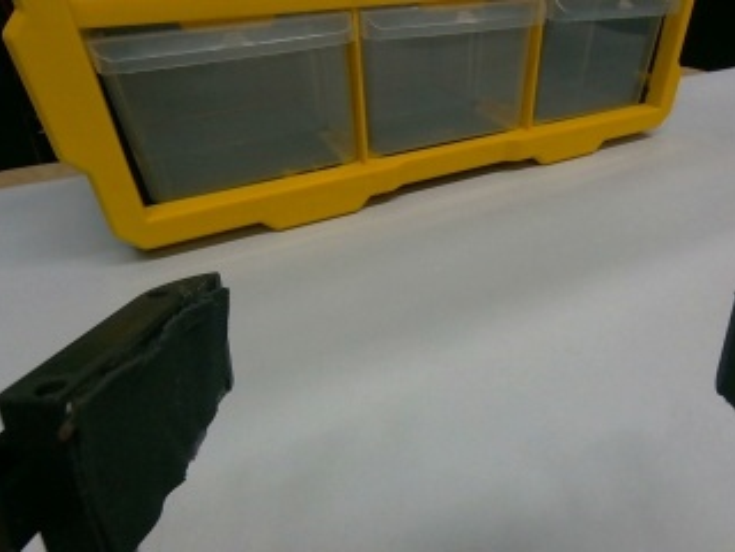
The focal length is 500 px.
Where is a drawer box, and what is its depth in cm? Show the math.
Location: (228, 93)
Edge pixels: (117, 117), (351, 98)
Size in the image = sqrt((351 - 117)^2 + (117 - 98)^2) = 235 px
Real size: about 11.3 cm
Depth = focal length * real size / size in the image = 500 * 11.3 / 235 = 24.0 cm
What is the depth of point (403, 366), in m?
0.20
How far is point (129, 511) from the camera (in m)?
0.07
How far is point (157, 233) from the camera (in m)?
0.25
